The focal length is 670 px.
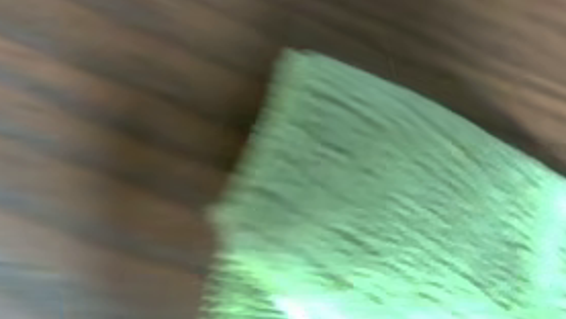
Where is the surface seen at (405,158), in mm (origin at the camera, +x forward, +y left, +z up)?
(158, -30, 0)

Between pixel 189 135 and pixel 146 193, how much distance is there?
1.6 centimetres

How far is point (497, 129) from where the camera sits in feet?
0.59

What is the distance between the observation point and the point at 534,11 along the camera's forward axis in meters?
0.18

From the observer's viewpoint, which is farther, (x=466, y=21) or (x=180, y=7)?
(x=466, y=21)

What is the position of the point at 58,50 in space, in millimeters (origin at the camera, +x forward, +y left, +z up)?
(145, 48, 24)

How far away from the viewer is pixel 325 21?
16.3 cm

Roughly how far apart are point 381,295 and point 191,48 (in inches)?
2.85

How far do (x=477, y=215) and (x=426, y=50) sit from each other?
4.5 cm

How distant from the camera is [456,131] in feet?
0.54

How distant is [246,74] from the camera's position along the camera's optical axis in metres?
0.16

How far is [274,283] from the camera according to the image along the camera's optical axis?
152 millimetres

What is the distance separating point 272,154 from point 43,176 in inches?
1.94

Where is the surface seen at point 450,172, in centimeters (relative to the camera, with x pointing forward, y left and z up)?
(16.2, -4.2, -0.3)

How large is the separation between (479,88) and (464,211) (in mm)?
36

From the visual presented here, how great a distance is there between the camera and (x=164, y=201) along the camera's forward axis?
6.00 inches

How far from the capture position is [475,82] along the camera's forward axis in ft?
0.58

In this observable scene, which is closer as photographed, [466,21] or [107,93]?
[107,93]

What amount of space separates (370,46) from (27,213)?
0.292 feet

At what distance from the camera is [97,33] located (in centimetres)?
14.7
